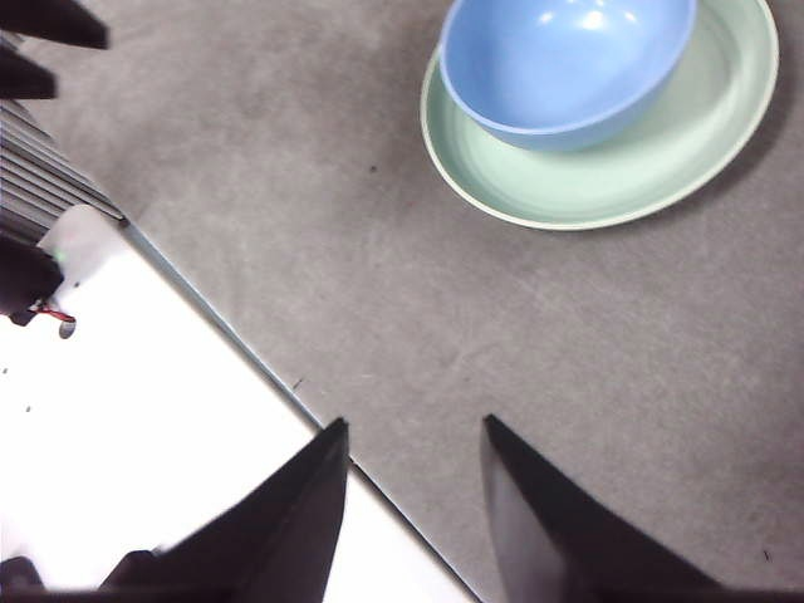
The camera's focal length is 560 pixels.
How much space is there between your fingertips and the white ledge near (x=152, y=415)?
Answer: approx 0.329 m
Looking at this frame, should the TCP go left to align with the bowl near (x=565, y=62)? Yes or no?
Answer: No
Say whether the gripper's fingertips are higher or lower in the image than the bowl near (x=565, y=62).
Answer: The gripper's fingertips are lower in the image.
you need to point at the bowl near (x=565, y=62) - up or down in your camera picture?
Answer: The answer is up.
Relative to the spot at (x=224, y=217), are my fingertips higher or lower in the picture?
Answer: In the picture, the fingertips appear lower than the spot at (x=224, y=217).
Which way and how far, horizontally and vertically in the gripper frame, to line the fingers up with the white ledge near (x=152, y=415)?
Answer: You'd move 0.180 m left and 0.145 m down.
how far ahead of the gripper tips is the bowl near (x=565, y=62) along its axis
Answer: The bowl near (x=565, y=62): 0.282 m.
